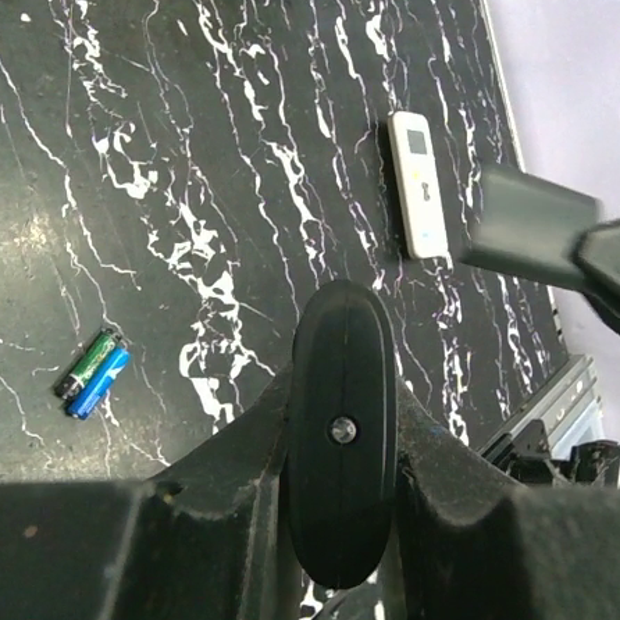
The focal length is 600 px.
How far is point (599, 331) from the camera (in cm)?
83.2
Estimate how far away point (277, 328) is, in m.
0.428
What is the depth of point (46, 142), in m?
0.319
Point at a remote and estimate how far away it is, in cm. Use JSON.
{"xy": [424, 227], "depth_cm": 54.4}
